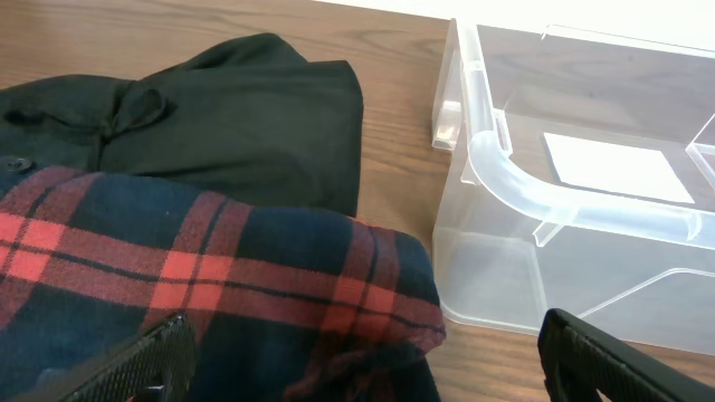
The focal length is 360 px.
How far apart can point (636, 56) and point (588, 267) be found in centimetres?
26.7

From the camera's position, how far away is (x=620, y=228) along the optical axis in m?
0.125

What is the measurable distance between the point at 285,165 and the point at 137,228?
3.59 inches

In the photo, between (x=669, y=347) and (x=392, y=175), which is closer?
(x=669, y=347)

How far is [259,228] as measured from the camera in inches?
6.98

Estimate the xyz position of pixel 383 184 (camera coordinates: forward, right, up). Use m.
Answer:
(0.305, 0.020, 0.014)

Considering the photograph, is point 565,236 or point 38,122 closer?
point 565,236

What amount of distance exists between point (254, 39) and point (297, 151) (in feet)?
0.577

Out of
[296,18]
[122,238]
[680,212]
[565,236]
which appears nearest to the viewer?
[680,212]

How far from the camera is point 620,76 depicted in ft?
1.109

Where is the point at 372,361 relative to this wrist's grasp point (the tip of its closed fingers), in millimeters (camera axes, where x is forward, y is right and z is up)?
(66, 7, -37)

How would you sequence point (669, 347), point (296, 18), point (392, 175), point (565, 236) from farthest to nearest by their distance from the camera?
point (296, 18), point (392, 175), point (669, 347), point (565, 236)

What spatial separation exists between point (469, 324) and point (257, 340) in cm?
13.7

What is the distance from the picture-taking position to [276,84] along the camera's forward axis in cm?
28.9

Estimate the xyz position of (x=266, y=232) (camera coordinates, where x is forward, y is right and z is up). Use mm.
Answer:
(177, -46, -15)

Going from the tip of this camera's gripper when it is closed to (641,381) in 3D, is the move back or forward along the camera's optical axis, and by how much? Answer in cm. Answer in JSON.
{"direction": "back", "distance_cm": 3.5}

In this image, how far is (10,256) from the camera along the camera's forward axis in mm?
164

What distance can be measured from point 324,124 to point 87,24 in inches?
14.72

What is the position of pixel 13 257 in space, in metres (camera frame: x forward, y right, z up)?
(0.164, -0.158, -0.025)

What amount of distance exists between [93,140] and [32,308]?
0.122 m

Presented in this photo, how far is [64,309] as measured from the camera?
0.526 ft

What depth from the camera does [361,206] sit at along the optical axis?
11.28 inches

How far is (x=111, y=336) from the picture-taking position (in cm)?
15.8

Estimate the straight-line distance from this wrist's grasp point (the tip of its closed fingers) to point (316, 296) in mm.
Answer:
78

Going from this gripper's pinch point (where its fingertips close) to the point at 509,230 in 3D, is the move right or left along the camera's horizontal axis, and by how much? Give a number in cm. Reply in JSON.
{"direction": "right", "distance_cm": 6.5}

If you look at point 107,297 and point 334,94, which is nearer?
point 107,297

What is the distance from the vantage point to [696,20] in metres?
0.508
